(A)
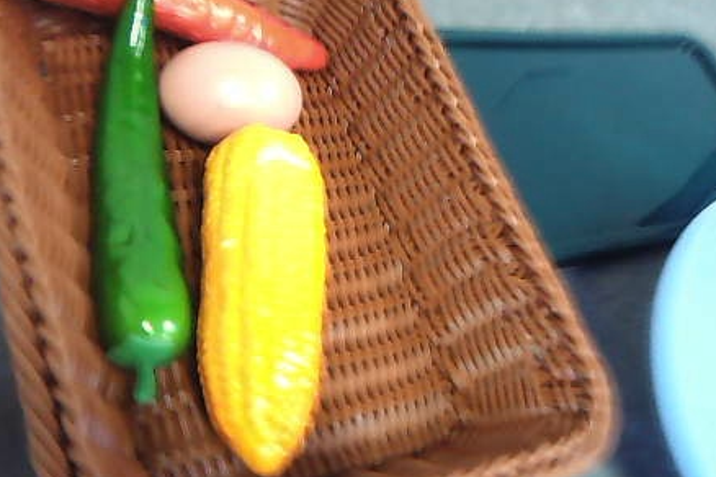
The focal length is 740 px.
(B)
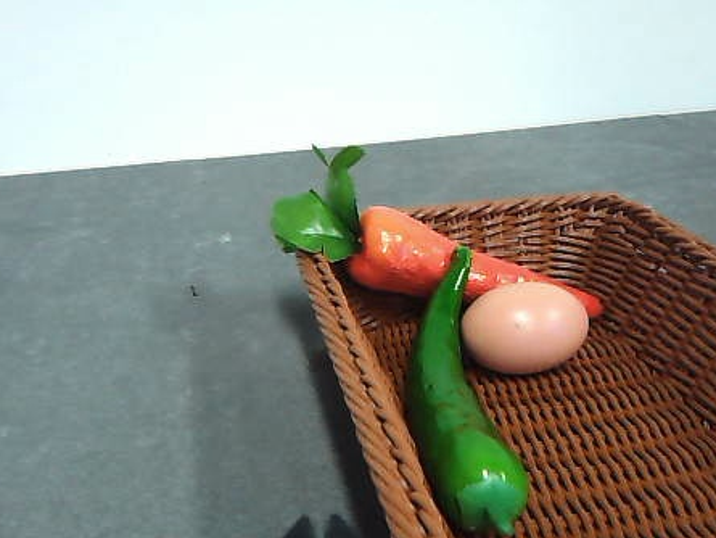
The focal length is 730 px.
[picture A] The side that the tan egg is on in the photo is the left.
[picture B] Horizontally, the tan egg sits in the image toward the right.
